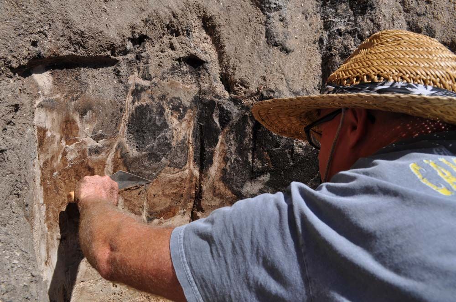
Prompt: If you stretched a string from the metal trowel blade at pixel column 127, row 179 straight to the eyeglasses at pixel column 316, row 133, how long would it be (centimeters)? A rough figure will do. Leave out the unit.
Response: 39

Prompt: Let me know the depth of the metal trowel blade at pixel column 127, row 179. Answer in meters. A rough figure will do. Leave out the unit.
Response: 1.09

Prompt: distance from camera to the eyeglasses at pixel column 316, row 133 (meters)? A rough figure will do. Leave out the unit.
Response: 0.97

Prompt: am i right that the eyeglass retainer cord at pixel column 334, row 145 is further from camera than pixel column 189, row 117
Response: no

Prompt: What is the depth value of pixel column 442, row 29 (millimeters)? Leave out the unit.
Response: 1413

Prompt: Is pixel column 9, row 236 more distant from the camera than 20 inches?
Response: yes

